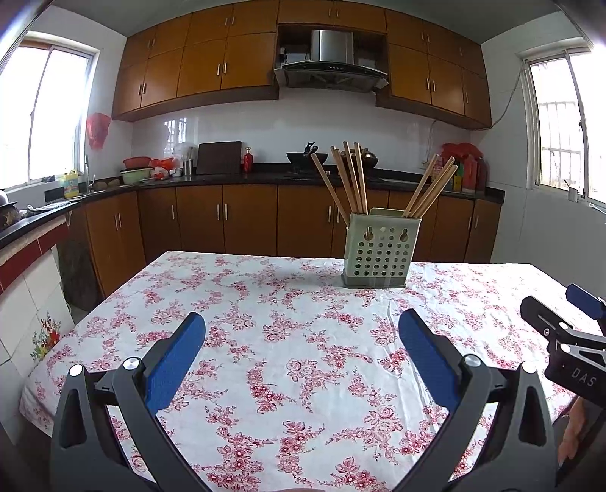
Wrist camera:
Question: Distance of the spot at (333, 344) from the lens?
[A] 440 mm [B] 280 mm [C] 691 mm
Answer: B

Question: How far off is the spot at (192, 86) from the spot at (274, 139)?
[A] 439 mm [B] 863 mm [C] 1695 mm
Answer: B

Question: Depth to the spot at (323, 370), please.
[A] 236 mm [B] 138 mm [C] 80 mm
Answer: A

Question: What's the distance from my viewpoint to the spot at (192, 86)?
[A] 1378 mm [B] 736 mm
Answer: A

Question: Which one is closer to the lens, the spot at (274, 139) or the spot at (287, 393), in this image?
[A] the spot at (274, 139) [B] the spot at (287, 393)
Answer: B

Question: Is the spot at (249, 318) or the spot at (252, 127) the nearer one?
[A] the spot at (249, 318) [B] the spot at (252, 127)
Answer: A

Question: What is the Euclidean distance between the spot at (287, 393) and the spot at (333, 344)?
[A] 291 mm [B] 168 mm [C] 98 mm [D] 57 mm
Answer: C

